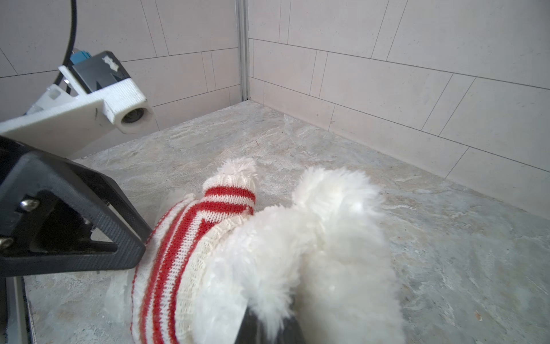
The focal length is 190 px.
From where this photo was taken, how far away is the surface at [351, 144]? 56.6 centimeters.
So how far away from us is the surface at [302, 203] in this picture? 10.2 centimeters.
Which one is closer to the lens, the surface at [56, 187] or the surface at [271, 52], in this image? The surface at [56, 187].
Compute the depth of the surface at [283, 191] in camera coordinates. 41.8 centimeters.
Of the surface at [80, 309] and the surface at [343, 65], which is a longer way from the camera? The surface at [343, 65].
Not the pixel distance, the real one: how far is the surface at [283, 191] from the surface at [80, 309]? 35.5 centimeters.
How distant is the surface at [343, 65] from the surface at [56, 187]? 63.3 centimeters.
